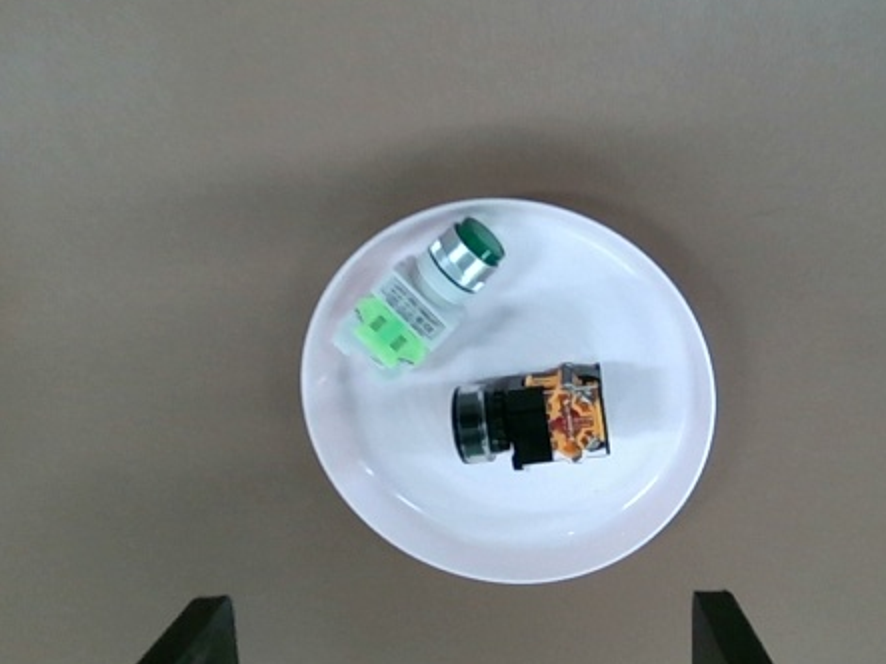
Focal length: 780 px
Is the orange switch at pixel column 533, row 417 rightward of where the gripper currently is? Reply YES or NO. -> YES
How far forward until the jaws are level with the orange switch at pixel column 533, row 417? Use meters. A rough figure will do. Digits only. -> 0.17
